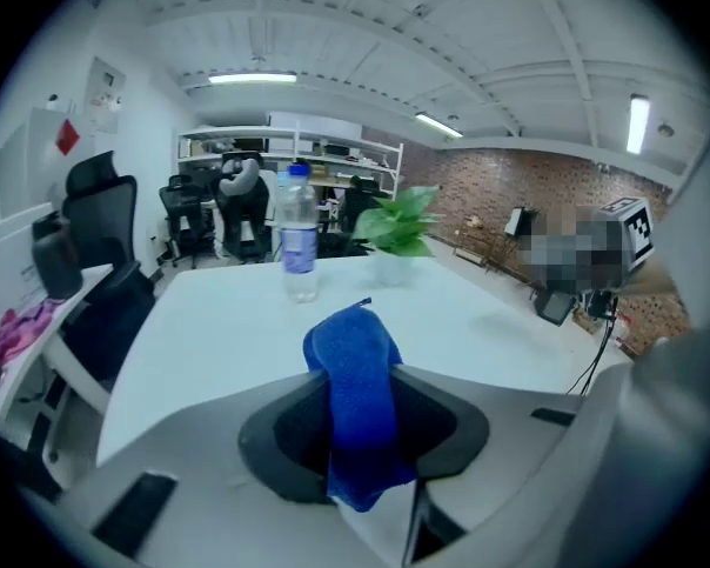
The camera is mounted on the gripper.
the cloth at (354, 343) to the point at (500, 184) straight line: 447.4 cm
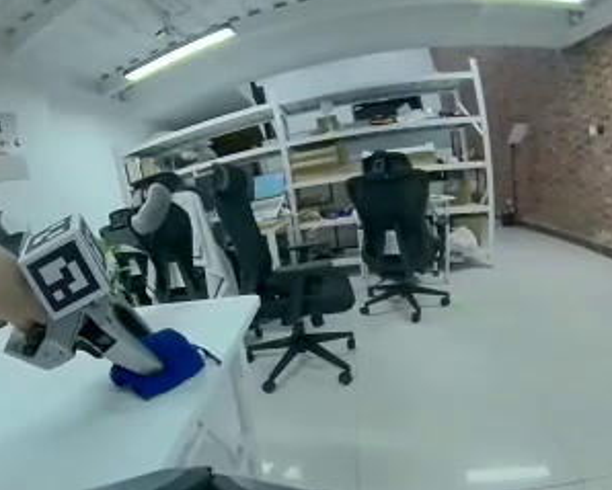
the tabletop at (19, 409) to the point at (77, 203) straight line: 304.0 cm
